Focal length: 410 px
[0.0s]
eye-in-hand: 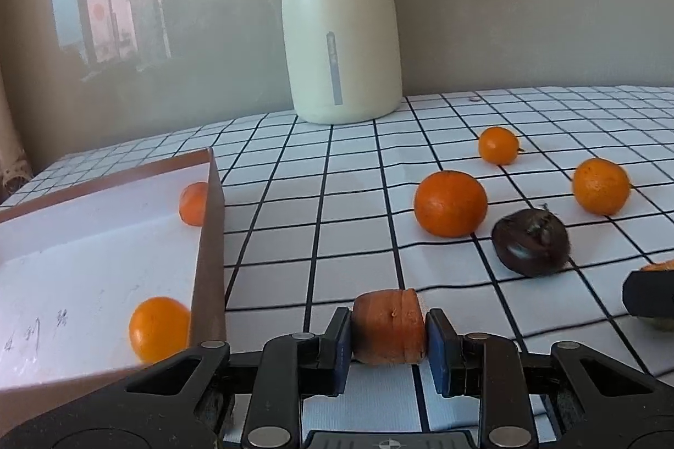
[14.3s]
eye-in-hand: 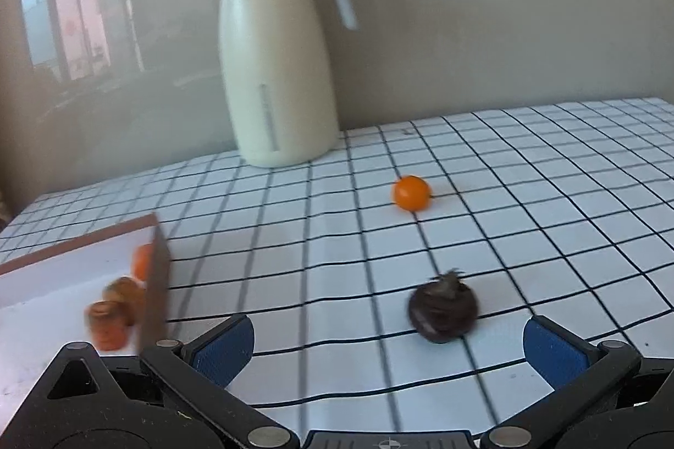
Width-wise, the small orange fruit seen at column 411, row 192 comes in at 3.6 centimeters.
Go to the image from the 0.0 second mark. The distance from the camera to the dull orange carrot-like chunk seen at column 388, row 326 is 13.7 centimeters.
